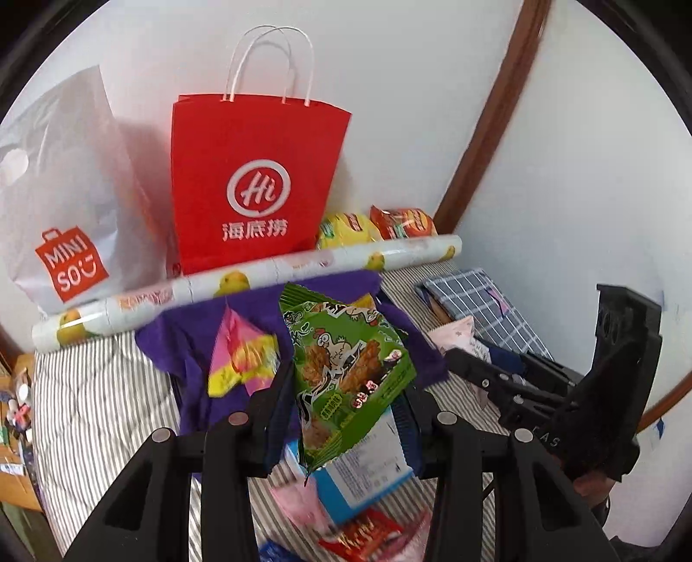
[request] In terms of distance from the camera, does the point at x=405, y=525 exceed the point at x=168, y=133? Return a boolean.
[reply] false
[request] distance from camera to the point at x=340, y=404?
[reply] Approximately 8.8 cm.
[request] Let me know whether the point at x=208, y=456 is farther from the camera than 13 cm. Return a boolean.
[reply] false
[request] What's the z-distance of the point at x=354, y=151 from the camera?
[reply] About 46.6 cm.
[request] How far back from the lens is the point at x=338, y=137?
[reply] That's 30.7 cm.
